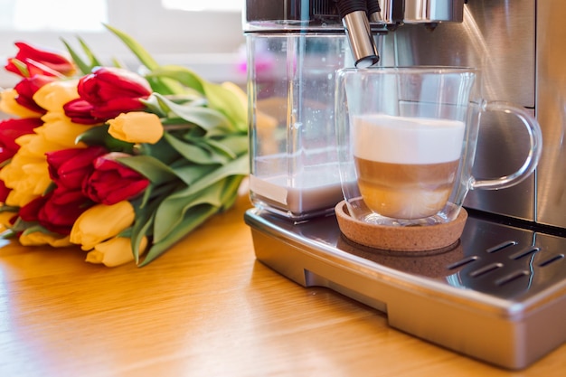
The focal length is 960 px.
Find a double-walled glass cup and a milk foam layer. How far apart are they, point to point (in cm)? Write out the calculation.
Double-walled glass cup: pixel (416, 143), depth: about 60.1 cm
Milk foam layer: pixel (407, 139), depth: about 60.2 cm
Offset in the image plane: about 0.6 cm
Depth offset = 60.2 - 60.1 = 0.1 cm
Total distance = sqrt(offset in the image plane^2 + depth offset^2) = sqrt(0.6^2 + 0.1^2) = 0.6 cm
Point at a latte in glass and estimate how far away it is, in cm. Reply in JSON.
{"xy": [406, 163], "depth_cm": 60.6}
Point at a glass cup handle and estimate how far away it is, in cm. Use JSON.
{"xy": [531, 155], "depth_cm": 60.2}
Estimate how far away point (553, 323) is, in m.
0.56
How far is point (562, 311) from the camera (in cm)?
56.3
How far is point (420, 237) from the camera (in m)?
0.62
